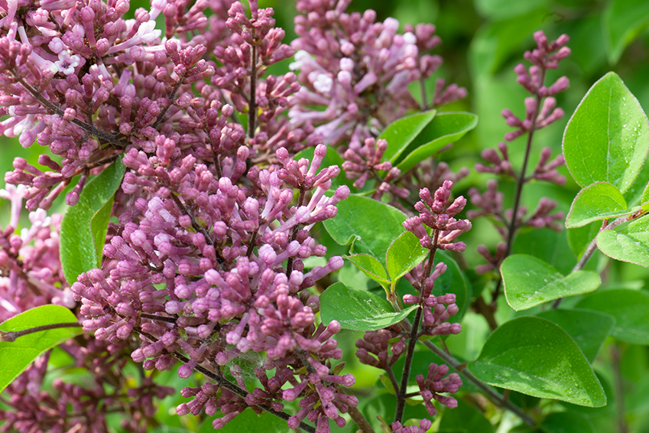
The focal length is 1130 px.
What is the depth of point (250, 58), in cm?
28.6
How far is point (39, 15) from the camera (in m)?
0.257
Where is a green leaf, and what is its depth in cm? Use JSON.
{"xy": [539, 363], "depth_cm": 26.9}
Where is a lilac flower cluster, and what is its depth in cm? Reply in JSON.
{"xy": [501, 160], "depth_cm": 32.6}
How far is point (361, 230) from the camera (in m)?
0.274
